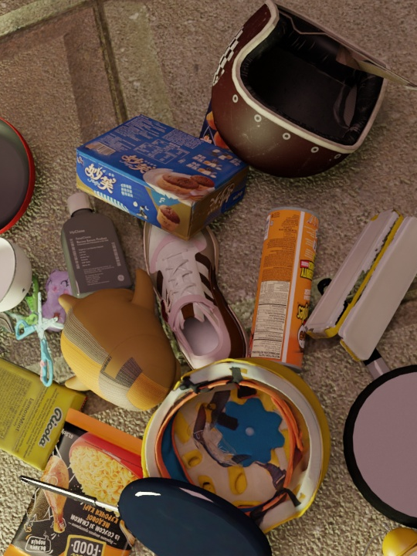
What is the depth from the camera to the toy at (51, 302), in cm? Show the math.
Edge pixels: (60, 270), (49, 318)
Real size parallel to the image plane: about 7.6 cm
Size in pixels = sqrt((60 - 49)^2 + (318 - 270)^2) = 49 px
Focal length: about 710 px
Depth = focal length * real size / size in pixels = 710 * 7.6 / 49 = 110.1 cm
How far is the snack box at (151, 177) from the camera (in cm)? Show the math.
Edge pixels: (87, 141), (231, 209)
Real size parallel to the image plane: about 23.1 cm
Size in pixels = sqrt((231 - 87)^2 + (209 - 141)^2) = 159 px
Depth = focal length * real size / size in pixels = 710 * 23.1 / 159 = 103.2 cm
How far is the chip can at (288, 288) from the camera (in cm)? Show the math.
Edge pixels: (295, 208), (275, 361)
Real size parallel to the image plane: about 21.1 cm
Size in pixels = sqrt((295 - 275)^2 + (361 - 208)^2) = 154 px
Depth = focal length * real size / size in pixels = 710 * 21.1 / 154 = 97.3 cm
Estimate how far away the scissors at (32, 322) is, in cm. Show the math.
Edge pixels: (35, 275), (46, 369)
Real size parallel to the image plane: about 14.2 cm
Size in pixels = sqrt((46 - 35)^2 + (369 - 275)^2) = 95 px
Depth = focal length * real size / size in pixels = 710 * 14.2 / 95 = 106.1 cm
